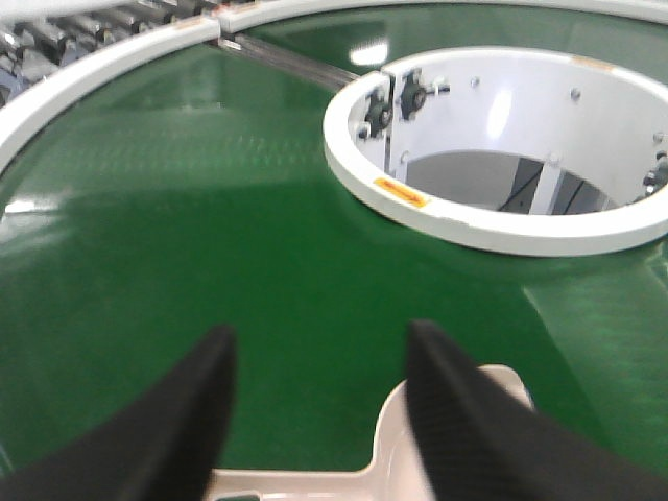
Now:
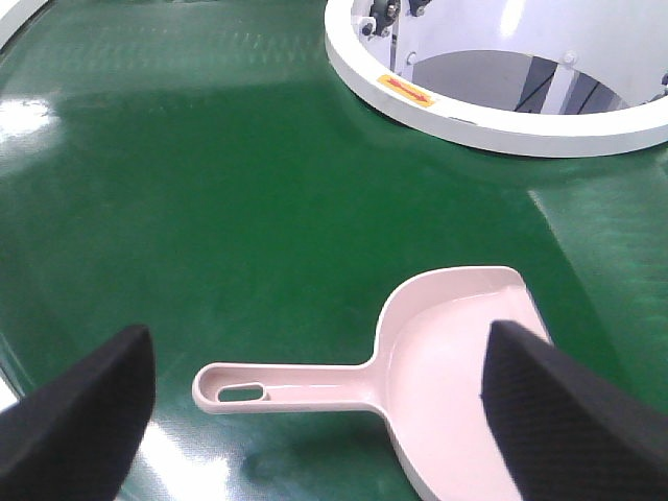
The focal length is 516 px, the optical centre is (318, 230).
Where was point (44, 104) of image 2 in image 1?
[55, 203]
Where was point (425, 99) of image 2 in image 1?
[418, 200]
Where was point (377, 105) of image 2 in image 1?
[373, 205]
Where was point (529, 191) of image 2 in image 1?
[522, 288]
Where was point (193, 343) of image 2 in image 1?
hidden
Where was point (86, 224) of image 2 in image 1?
[87, 321]
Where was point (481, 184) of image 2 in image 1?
[475, 281]
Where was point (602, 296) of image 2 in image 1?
[601, 397]
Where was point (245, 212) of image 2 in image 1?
[245, 308]
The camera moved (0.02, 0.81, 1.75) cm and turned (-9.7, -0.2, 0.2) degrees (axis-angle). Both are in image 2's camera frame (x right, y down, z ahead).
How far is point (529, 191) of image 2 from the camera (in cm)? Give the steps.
In image 1: (522, 288)
Lens distortion: small
Corrected for the turn = (522, 288) rotated by (9.7, 0.2, -0.2) degrees = (523, 200)
Parallax in y = 200 - 191 = 9 px, too small to triangulate
Estimated depth: about 56.4 cm
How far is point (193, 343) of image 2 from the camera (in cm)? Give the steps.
In image 1: hidden, so can't triangulate
Estimated depth: about 45.2 cm
